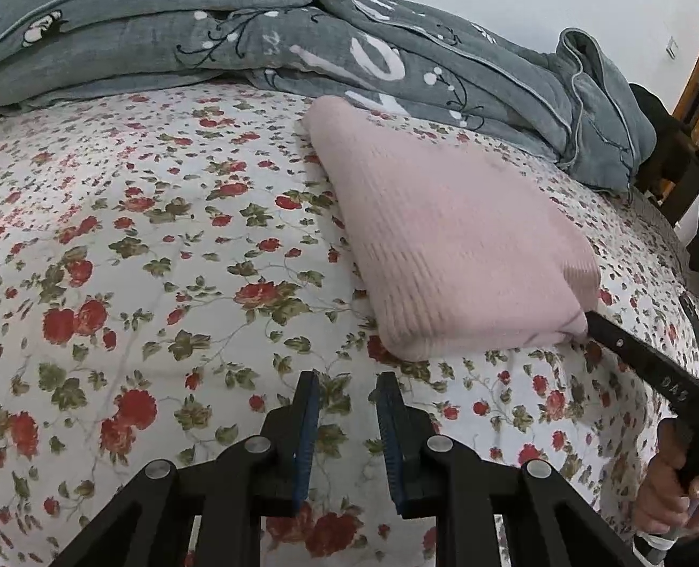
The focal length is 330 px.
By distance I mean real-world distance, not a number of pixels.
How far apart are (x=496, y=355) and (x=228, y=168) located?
0.25m

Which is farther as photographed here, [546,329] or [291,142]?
[291,142]

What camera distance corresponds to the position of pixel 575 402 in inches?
6.88

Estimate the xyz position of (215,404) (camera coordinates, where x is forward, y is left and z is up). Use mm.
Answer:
(127, 58, -52)

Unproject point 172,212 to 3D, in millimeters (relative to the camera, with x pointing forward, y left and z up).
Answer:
(200, 122, 51)

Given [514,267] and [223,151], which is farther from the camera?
[223,151]

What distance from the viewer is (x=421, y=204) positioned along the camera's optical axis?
7.01 inches

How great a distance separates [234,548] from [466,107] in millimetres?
609

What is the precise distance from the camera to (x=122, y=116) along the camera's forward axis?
0.970ft

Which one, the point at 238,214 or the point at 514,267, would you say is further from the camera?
the point at 238,214

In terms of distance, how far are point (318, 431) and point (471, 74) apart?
22.05 inches

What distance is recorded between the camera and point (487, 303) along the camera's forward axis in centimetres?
14.6

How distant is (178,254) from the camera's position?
0.18 m

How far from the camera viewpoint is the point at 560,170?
57.6 centimetres

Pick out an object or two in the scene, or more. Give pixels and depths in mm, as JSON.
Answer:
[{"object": "bunched grey quilt", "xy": [299, 45], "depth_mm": 363}, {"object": "pink ribbed knit garment", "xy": [449, 237], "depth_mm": 166}, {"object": "floral bedsheet", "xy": [111, 259], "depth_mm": 158}]

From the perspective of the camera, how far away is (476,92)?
18.19 inches

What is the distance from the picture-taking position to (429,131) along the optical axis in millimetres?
455

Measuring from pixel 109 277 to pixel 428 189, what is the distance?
0.19 m
